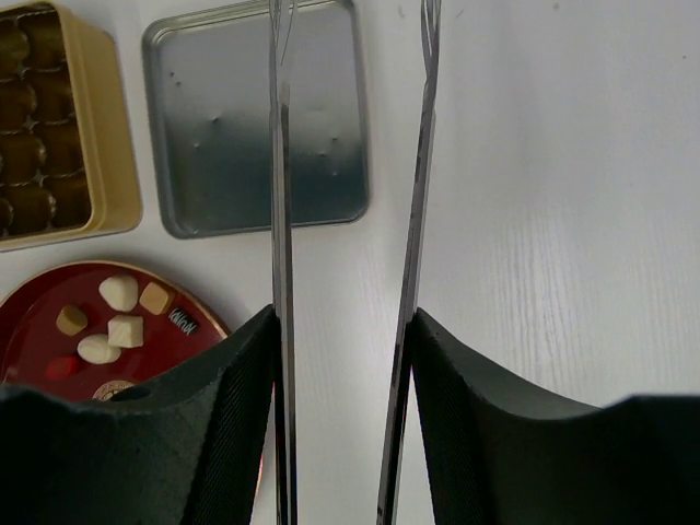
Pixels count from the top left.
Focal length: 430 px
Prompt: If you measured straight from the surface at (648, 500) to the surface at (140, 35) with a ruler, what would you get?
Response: 45.2 centimetres

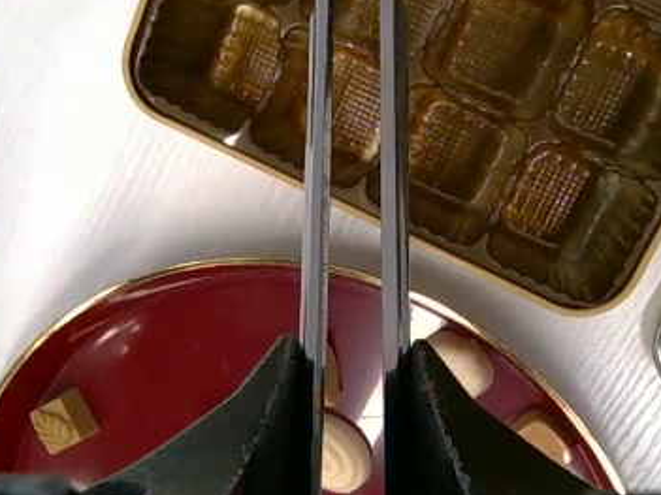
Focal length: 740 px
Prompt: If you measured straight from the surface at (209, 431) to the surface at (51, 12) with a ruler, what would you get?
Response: 26.7 centimetres

